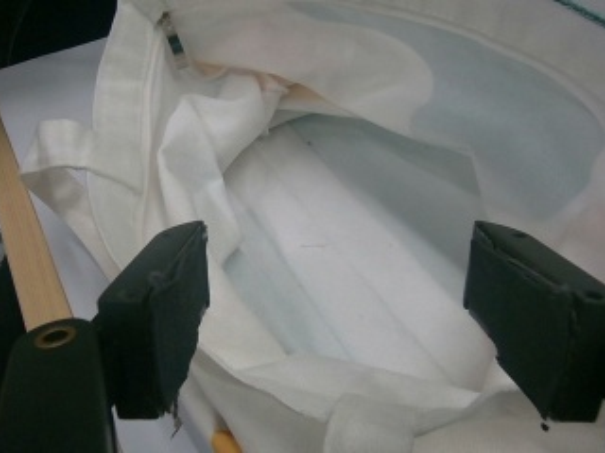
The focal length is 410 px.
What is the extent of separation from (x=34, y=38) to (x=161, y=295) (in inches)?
20.26

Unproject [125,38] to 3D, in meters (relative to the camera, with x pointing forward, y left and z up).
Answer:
(0.239, 0.103, 0.110)

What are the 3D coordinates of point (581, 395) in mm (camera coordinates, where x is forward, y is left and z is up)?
(69, -47, -29)

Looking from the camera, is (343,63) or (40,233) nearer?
(343,63)

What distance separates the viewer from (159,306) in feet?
0.231

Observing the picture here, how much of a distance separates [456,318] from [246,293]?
0.119 meters

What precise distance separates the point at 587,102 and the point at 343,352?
0.523 feet

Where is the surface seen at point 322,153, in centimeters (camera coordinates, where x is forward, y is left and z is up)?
(30.7, -1.5, 5.4)

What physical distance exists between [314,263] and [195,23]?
17.0cm

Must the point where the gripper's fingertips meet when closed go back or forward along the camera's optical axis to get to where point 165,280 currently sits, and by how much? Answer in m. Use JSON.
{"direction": "back", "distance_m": 0.038}

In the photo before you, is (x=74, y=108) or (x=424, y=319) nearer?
(x=424, y=319)

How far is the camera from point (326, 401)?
13.1 centimetres

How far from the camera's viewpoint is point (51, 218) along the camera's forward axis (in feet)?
0.994

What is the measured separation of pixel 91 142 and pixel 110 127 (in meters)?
0.021

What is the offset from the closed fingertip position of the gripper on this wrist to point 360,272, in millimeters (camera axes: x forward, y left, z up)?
(133, -26, -21)

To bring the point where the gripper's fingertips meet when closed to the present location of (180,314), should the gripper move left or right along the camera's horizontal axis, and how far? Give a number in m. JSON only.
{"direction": "left", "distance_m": 0.032}

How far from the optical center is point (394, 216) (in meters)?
0.268

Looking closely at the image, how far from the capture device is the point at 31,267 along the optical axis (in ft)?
0.938

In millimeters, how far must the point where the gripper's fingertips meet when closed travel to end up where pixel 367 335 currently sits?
125

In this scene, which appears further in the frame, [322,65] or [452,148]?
[322,65]

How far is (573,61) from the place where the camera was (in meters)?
0.163

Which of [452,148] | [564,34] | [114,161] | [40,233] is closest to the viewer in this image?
[564,34]

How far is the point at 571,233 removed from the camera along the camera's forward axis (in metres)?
0.190

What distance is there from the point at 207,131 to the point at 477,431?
221mm

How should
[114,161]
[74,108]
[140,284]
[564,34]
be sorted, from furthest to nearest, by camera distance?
[74,108], [114,161], [564,34], [140,284]

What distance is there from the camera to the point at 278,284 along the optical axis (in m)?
0.244

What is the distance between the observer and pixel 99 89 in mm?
220
